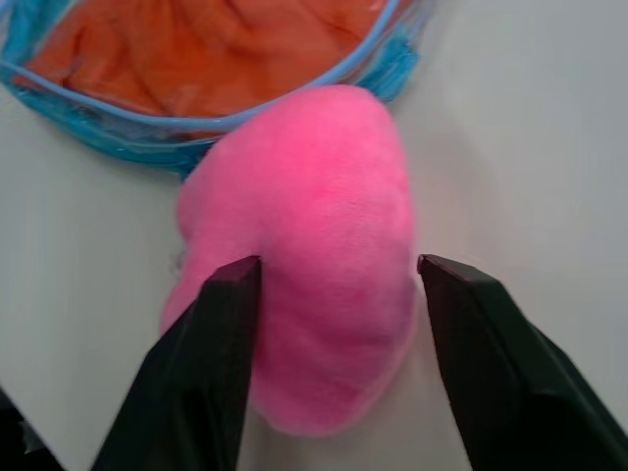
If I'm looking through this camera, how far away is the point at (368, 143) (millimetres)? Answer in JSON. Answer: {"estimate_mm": 97}
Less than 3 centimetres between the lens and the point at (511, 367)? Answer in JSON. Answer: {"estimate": false}
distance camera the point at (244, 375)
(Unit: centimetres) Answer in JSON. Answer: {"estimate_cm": 7.7}
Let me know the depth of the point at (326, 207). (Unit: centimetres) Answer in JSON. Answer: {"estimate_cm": 8.8}
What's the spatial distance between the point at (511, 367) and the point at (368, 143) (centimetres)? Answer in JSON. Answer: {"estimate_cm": 5.9}
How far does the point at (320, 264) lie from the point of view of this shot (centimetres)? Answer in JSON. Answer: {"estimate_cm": 8.6}
